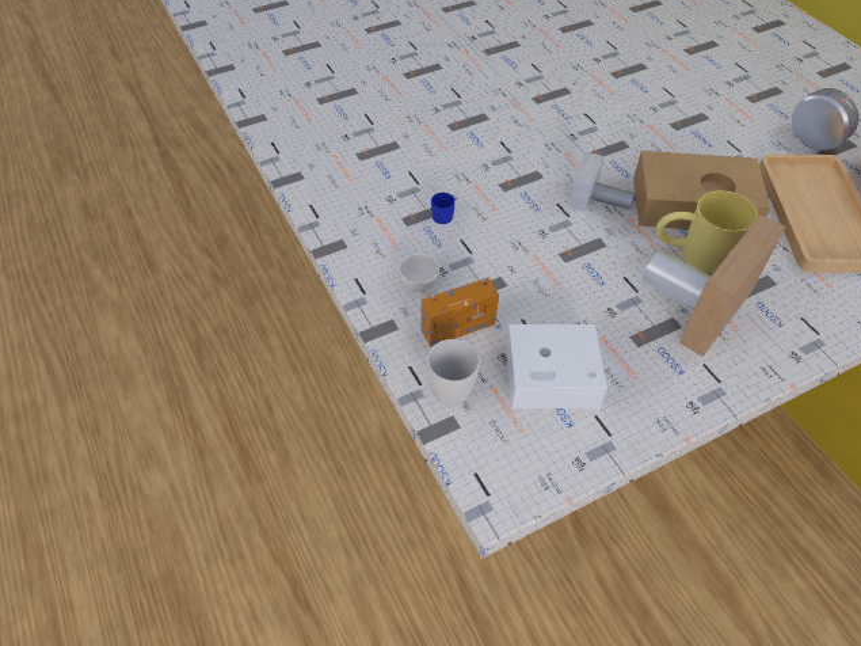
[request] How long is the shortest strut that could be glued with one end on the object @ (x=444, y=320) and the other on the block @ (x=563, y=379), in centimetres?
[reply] About 3.3cm
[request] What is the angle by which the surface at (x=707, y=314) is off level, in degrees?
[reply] About 90°
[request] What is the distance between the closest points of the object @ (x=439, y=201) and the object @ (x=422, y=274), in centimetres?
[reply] About 7.9cm
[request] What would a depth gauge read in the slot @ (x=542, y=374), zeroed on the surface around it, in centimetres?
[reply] About 0.6cm
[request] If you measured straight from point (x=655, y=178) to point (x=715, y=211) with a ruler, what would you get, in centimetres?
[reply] About 9.0cm
